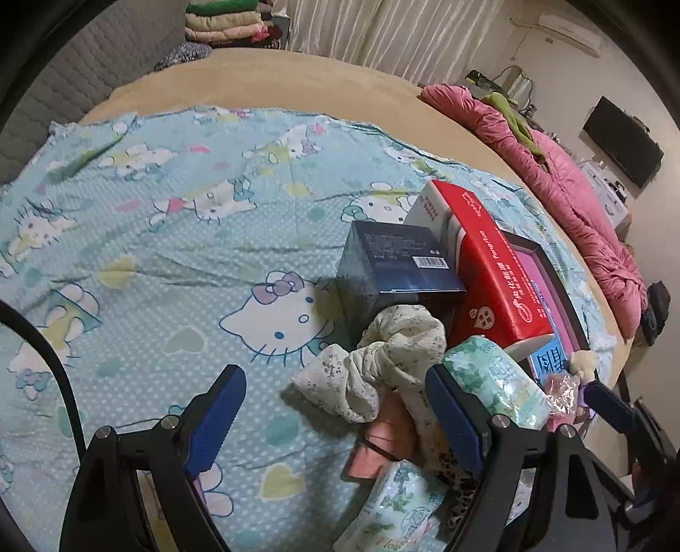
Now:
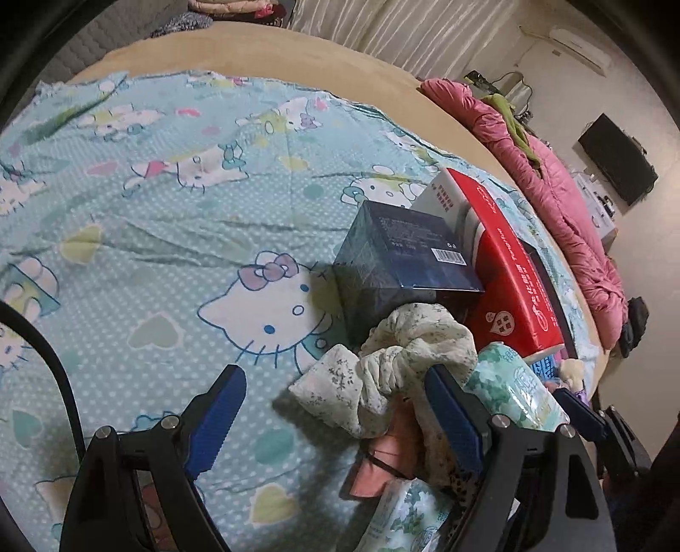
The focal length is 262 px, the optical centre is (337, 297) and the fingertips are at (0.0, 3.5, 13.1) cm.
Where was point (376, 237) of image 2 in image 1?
[361, 252]
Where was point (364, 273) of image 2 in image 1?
[356, 283]
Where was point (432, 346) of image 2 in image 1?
[409, 339]
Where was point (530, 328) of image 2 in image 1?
[509, 320]
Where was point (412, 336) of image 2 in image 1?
[391, 331]
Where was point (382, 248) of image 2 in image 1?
[366, 261]
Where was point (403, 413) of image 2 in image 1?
[397, 404]
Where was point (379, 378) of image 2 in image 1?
[362, 367]
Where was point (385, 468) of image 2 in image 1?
[380, 453]
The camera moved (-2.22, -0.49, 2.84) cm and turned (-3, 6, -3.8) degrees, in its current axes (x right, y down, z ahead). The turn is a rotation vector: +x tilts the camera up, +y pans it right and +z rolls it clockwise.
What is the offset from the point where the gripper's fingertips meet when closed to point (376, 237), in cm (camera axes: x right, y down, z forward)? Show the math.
In image 1: (361, 252)
Lens distortion: small
With the camera's turn undone = (361, 252) rotated by (3, -6, 3.8) degrees = (337, 239)
Disparity in x = 337 - 376 = -39 px
Pixels from centre = 337 - 337 = 0 px
Depth = (focal length * move right - pixels from centre * move ahead) / disparity = (262 * (-2.22) - 0 * 2.84) / (-39) = (-581.64 - 0) / (-39) = -581.64 / (-39) = 14.9 cm
Right of the camera = (x - centre x) * depth / focal length = (376 - 337) * 14.9 / 262 = 2.2 cm
Down from the camera = (y - centre y) * depth / focal length = (237 - 297) * 14.9 / 262 = -3.4 cm
From the fingertips = (right, down, depth) - fingertips = (2.2, -3.4, 14.9) - (0.0, 3.5, 13.1) = (2.2, -6.9, 1.8) cm
Is that point where the fingertips would close? no
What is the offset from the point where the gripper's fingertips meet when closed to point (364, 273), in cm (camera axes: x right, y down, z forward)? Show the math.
In image 1: (356, 283)
Lens distortion: small
With the camera's turn undone = (356, 283) rotated by (3, -6, 3.8) degrees = (330, 270)
Disparity in x = 330 - 364 = -34 px
Pixels from centre = 330 - 337 = -7 px
Depth = (focal length * move right - pixels from centre * move ahead) / disparity = (262 * (-2.22) - (-7) * 2.84) / (-34) = (-581.64 - (-19.88)) / (-34) = -561.76 / (-34) = 16.5 cm
Right of the camera = (x - centre x) * depth / focal length = (364 - 337) * 16.5 / 262 = 1.7 cm
Down from the camera = (y - centre y) * depth / focal length = (273 - 297) * 16.5 / 262 = -1.5 cm
From the fingertips = (right, down, depth) - fingertips = (1.7, -1.5, 16.5) - (0.0, 3.5, 13.1) = (1.7, -5.0, 3.4) cm
Is that point where the fingertips would close? no
